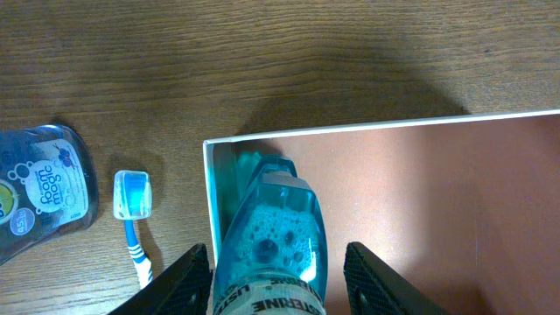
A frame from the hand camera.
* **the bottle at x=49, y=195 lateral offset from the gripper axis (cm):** 14.2 to the left
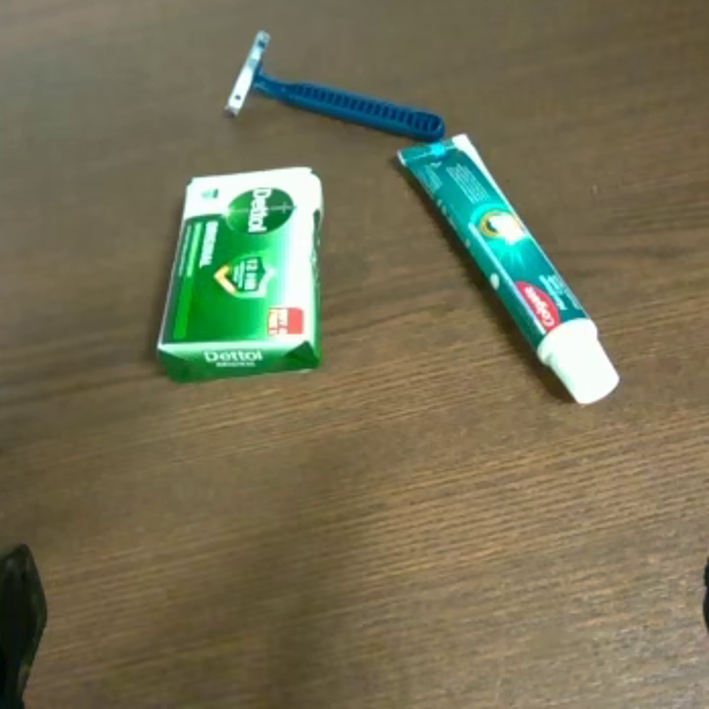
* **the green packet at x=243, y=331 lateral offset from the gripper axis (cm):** 4.1 to the left
